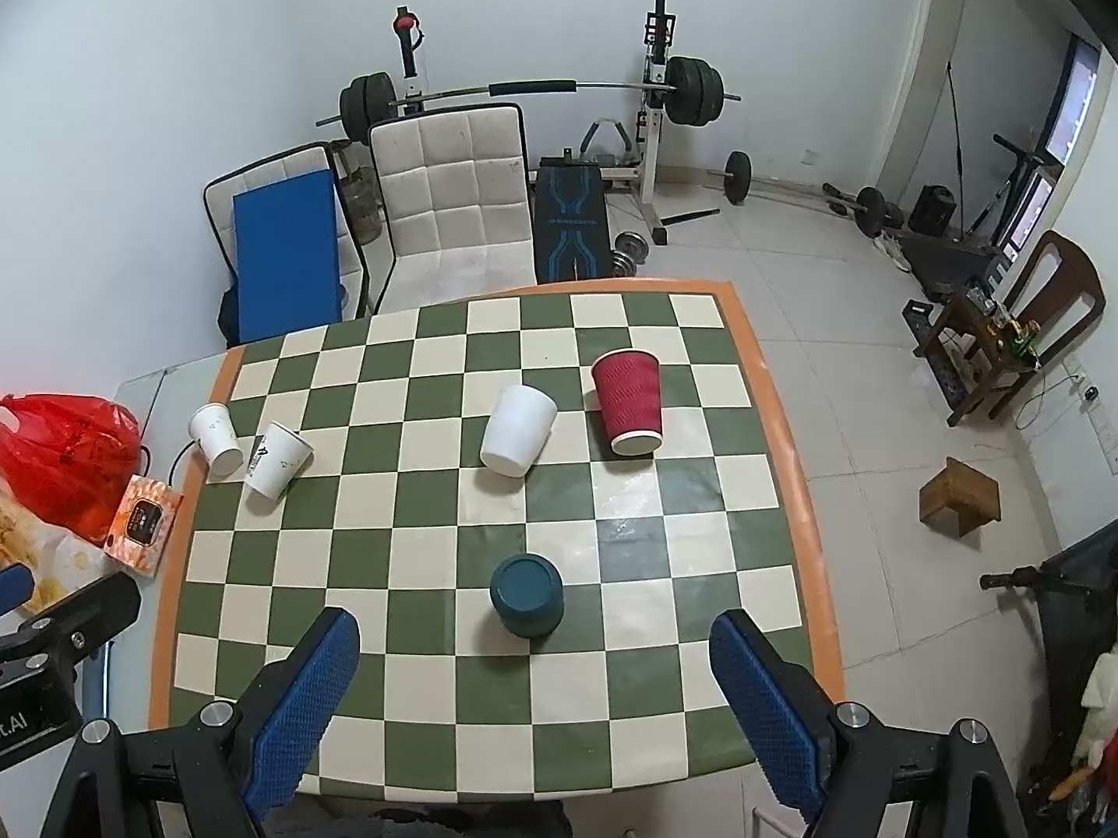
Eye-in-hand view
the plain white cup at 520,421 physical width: 68 mm
